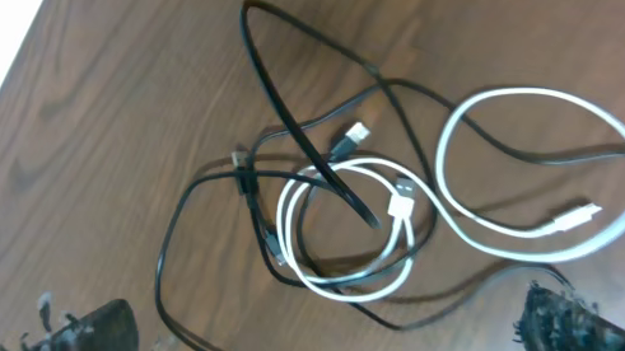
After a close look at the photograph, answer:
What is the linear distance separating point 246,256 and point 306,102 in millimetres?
124

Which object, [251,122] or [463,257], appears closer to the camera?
[463,257]

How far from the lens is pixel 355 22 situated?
29.6 centimetres

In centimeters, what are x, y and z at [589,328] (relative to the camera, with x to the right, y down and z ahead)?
(5.3, 2.9, 7.6)

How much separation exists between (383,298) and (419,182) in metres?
0.082

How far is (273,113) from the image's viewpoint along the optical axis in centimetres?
31.4

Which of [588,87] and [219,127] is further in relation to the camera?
[219,127]

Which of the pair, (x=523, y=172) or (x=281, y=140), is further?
(x=281, y=140)

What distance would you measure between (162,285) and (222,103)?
157mm

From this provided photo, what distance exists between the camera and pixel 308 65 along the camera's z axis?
307mm

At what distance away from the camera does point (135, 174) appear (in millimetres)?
355

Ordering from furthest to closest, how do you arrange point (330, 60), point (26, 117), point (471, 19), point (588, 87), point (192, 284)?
point (26, 117) > point (192, 284) > point (330, 60) > point (471, 19) > point (588, 87)

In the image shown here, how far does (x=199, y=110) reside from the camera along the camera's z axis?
337 mm

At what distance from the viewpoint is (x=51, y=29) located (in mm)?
400

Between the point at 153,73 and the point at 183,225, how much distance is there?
134 mm

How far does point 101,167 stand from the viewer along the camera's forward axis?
1.209 feet

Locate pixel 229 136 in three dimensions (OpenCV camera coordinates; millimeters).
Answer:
(-65, -30, 326)

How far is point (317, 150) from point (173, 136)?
12.8 centimetres

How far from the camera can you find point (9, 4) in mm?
383

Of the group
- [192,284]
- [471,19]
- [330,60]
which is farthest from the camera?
[192,284]

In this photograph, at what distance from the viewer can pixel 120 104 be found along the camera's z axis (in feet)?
1.200

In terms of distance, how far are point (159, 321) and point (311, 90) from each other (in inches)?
8.79

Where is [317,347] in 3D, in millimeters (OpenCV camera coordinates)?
(4, 123, 289)
